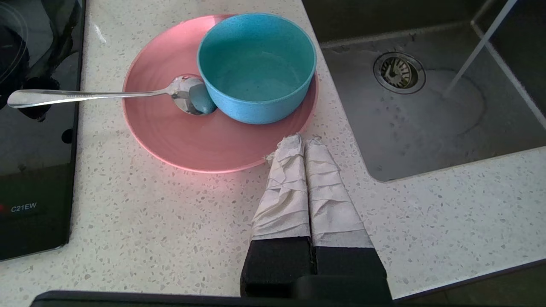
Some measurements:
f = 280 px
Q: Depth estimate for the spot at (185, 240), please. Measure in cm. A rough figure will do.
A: 25 centimetres, roughly.
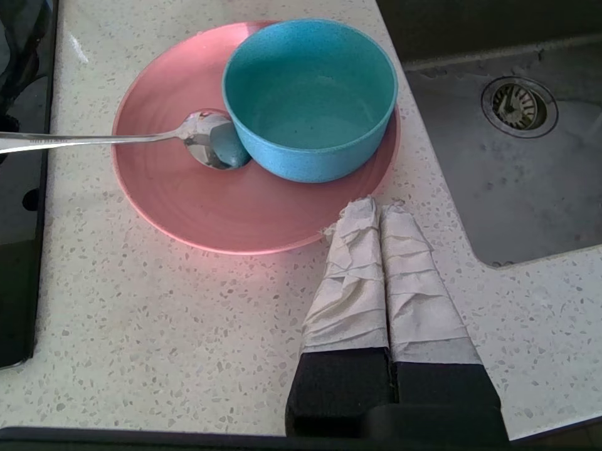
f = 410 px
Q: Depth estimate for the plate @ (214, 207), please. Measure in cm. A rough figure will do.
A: 27 centimetres, roughly.
